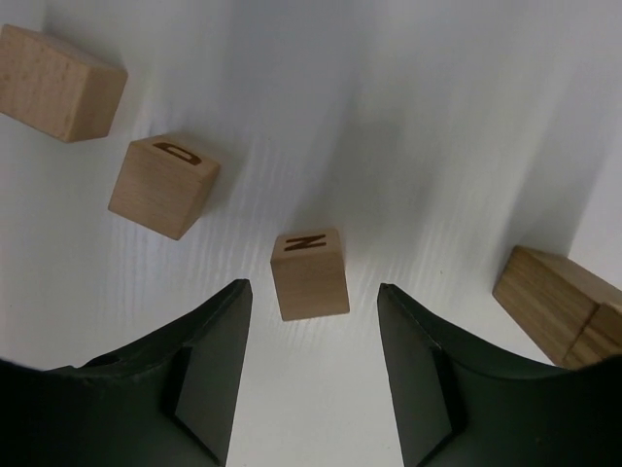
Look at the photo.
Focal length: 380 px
Query: Work out how far the surface at [456, 197] is from the camera's viewpoint.
Result: 17.7 centimeters
Query: What distance is there between the surface at [456, 197] and the surface at [260, 102]?
Result: 9.8 centimeters
Query: How far is the surface at [449, 414] from me, looking through this camera?
Result: 7.1 centimeters
Query: So how far away from us is the surface at [483, 214] in this picture?
Result: 18.0 centimeters
Query: Guess how far the surface at [427, 352] is from the lens.
Result: 8.4 centimeters
Query: Estimate the distance from the camera to the surface at [206, 138].
Result: 16.6 centimeters
Query: Work out how far the surface at [206, 138] is from the surface at [449, 414].
Result: 14.3 centimeters
